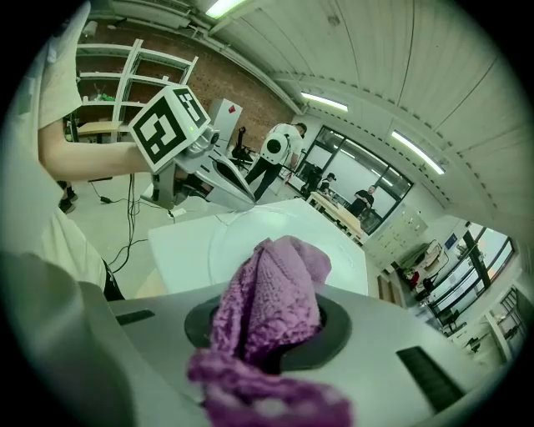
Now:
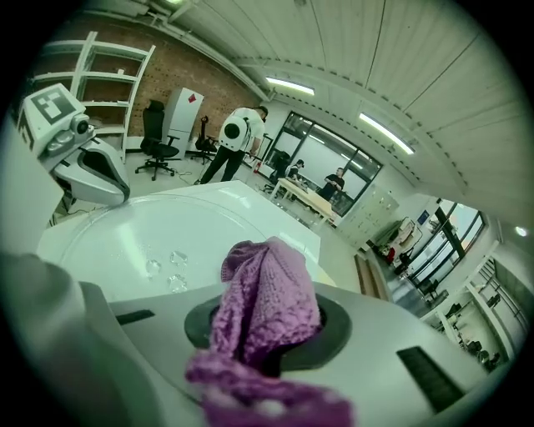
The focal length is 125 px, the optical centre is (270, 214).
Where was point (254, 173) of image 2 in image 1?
[285, 185]
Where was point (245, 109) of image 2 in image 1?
[286, 125]
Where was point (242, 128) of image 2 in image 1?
[283, 144]
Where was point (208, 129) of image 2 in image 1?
[244, 139]
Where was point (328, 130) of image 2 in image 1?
[359, 145]
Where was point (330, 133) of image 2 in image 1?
[362, 148]
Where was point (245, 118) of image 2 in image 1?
[286, 135]
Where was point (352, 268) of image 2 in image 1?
[374, 290]
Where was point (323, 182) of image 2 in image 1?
[352, 197]
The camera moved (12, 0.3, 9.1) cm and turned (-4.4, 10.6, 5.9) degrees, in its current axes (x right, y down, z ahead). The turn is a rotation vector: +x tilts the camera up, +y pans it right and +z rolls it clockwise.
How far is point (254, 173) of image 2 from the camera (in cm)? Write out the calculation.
Same point in image 1: (285, 185)
Lens distortion: small
Without the rotation = (285, 185) rotated by (4.4, -10.6, -5.9) degrees = (258, 175)
Shift in x = 258 - 254 = 4 px, too small to triangulate
Estimated depth ~ 427.8 cm
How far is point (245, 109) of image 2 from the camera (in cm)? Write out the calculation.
Same point in image 1: (286, 125)
Lens distortion: too large to triangulate
Estimated depth ~ 133.0 cm
